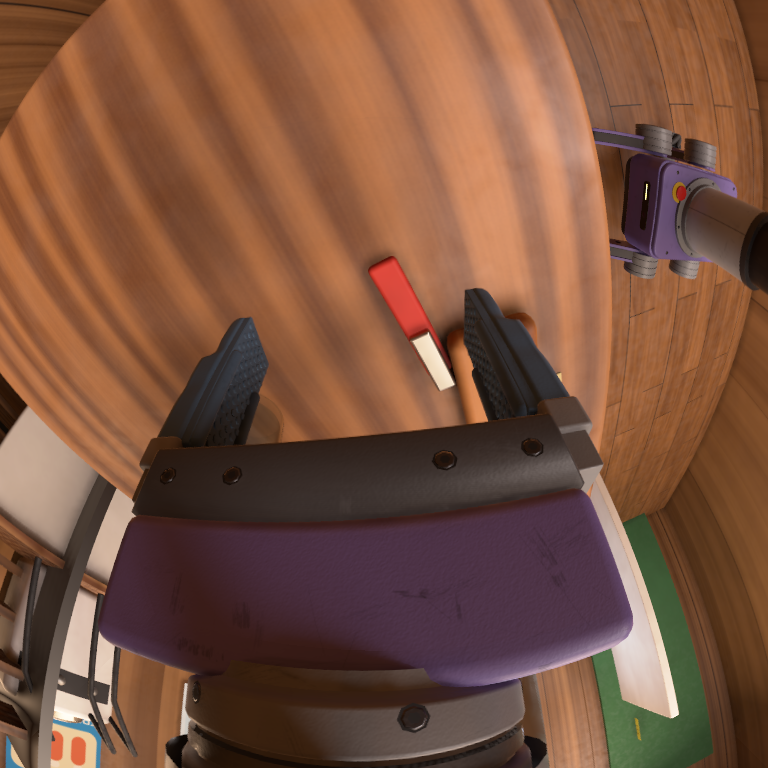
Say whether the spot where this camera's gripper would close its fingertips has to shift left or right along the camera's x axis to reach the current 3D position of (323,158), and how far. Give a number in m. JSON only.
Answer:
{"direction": "left", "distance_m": 0.020}

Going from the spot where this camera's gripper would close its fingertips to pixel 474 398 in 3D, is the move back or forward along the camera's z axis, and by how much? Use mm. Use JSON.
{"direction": "forward", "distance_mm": 79}

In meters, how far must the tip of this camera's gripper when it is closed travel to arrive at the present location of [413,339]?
0.063

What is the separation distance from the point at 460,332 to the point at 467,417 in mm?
71

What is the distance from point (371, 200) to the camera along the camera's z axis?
0.164 meters

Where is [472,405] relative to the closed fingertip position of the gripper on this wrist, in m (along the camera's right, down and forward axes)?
(0.074, 0.041, 0.084)

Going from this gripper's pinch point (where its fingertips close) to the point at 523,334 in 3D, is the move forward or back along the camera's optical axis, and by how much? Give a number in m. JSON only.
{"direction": "back", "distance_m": 0.043}

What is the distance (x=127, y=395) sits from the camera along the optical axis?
245mm

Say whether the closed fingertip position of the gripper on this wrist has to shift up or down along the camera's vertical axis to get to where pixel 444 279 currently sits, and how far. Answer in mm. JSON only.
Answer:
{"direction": "up", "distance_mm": 37}

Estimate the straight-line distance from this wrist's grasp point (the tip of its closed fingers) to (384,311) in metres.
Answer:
0.062

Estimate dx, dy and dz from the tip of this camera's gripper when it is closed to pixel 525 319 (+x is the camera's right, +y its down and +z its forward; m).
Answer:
(0.100, -0.015, 0.047)

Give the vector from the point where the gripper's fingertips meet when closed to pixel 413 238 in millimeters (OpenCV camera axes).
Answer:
(28, -56, 28)

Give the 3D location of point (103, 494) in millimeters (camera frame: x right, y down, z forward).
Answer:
(-998, 393, 873)

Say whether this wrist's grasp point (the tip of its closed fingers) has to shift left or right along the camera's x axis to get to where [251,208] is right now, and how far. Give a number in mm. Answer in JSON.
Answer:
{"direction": "left", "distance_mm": 62}

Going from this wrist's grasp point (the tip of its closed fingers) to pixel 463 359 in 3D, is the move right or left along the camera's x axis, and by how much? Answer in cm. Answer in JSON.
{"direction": "right", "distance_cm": 6.1}

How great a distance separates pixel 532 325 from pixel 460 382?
0.201ft

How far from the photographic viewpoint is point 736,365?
4.020 ft

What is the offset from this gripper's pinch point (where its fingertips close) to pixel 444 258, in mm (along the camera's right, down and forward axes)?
(46, -48, 36)

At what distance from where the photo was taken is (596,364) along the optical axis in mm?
242
